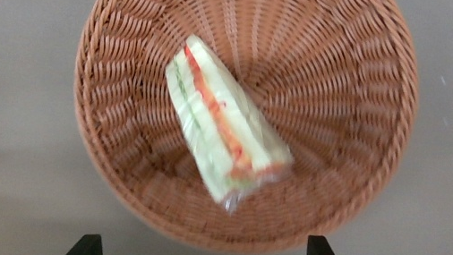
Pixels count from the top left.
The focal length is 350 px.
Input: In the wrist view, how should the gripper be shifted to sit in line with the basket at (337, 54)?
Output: right 110mm / up 94mm
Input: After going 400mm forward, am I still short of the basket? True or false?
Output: false
